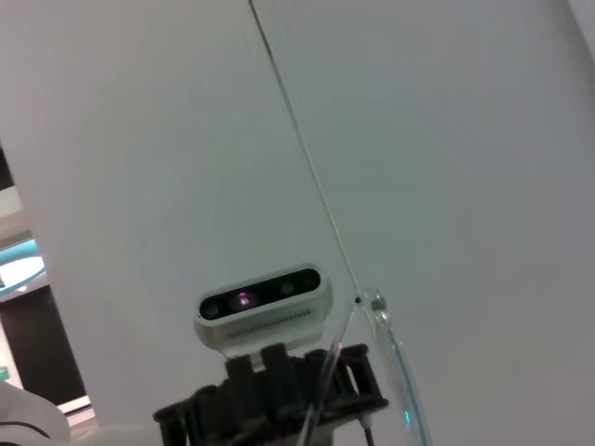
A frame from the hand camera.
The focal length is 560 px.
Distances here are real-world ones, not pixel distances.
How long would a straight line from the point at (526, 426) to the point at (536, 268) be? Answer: 7.4 inches
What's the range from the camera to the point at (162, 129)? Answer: 28.9 inches
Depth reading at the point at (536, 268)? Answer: 26.4 inches
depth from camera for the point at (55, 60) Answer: 29.9 inches
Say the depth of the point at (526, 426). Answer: 26.4 inches
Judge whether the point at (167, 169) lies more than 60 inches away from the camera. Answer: nope
